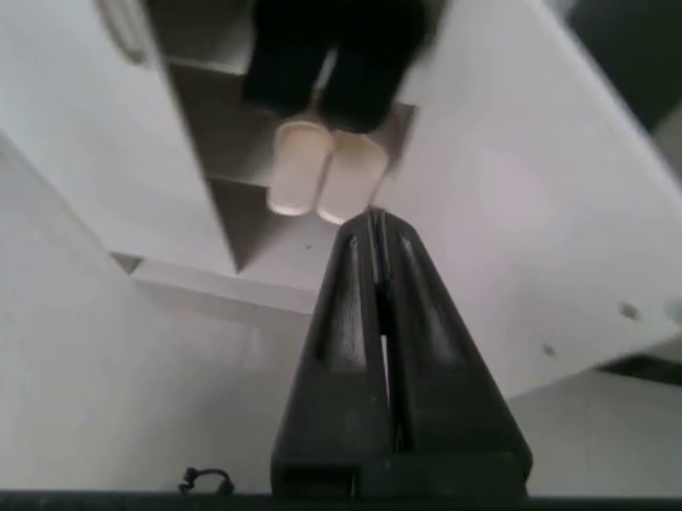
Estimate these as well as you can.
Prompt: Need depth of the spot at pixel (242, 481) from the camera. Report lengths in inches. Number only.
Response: 35.3

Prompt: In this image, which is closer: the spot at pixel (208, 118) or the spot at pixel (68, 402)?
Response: spot at pixel (208, 118)

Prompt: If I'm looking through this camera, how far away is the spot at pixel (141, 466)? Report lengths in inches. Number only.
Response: 35.9

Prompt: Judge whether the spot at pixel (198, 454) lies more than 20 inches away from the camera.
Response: yes

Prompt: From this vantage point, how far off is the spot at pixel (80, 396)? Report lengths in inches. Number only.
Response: 37.5

